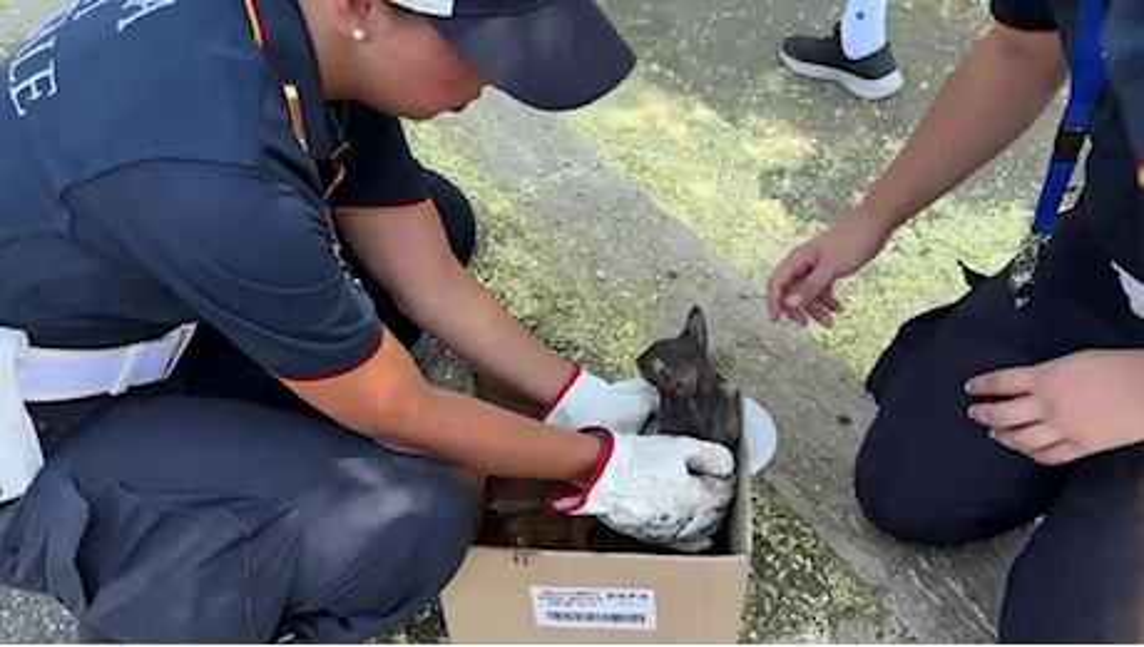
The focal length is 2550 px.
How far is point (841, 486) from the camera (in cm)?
246.8
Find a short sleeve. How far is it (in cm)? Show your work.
Position in the image: (235, 260)
Endpoints: (93, 180), (379, 344)
Size in pixels = sqrt((379 - 93)**2 + (344 - 180)**2) = 330 px
Real size ~ 25.4 cm
Distance = focal length * real size / size in pixels = 2550 * 25.4 / 330 = 196.3 cm
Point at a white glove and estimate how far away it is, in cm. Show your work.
Position in the image: (657, 488)
Endpoints: (555, 493), (732, 491)
Size in pixels = sqrt((732 - 555)**2 + (493 - 491)**2) = 177 px
Real size ~ 15.3 cm
Distance = focal length * real size / size in pixels = 2550 * 15.3 / 177 = 220.4 cm
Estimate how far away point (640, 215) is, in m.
2.813
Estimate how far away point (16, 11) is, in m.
3.253
